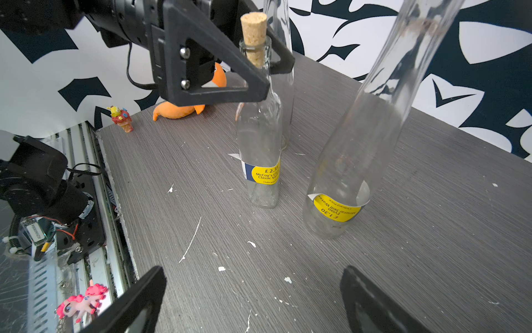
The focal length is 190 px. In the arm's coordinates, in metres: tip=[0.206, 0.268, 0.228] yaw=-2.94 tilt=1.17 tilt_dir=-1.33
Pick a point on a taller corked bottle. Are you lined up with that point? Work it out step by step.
Taller corked bottle: at (360, 138)
Spot straight below the gripper: (271, 314)
Error right in the image ~ 0.090 m
Error up in the image ~ 0.103 m
Image right, in the arm's axes = (cos(yaw), sin(yaw)) = (cos(-2.94), sin(-2.94)) = (-0.980, -0.200)
Image up, in the arm's axes = (-sin(yaw), cos(yaw)) = (0.200, -0.980)
Move = error right * image right + error up * image up = 0.090 * (-0.980, -0.200) + 0.103 * (0.200, -0.980) = (-0.068, -0.119) m
Target = tip + move = (0.206, 0.268) + (-0.068, -0.119) = (0.138, 0.149) m
Length of the move = sqrt((-0.068)**2 + (-0.119)**2) = 0.137 m
Lined up (within 0.02 m)? 0.137 >= 0.02, so no
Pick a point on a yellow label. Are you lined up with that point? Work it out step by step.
Yellow label: at (336, 208)
Spot straight below the gripper: (271, 314)
Error right in the image ~ 0.085 m
Error up in the image ~ 0.087 m
Image right, in the arm's axes = (cos(yaw), sin(yaw)) = (cos(-2.94), sin(-2.94)) = (-0.980, -0.200)
Image up, in the arm's axes = (-sin(yaw), cos(yaw)) = (0.200, -0.980)
Move = error right * image right + error up * image up = 0.085 * (-0.980, -0.200) + 0.087 * (0.200, -0.980) = (-0.066, -0.102) m
Target = tip + move = (0.206, 0.268) + (-0.066, -0.102) = (0.140, 0.166) m
Length of the move = sqrt((-0.066)**2 + (-0.102)**2) = 0.121 m
Lined up (within 0.02 m)? 0.121 >= 0.02, so no
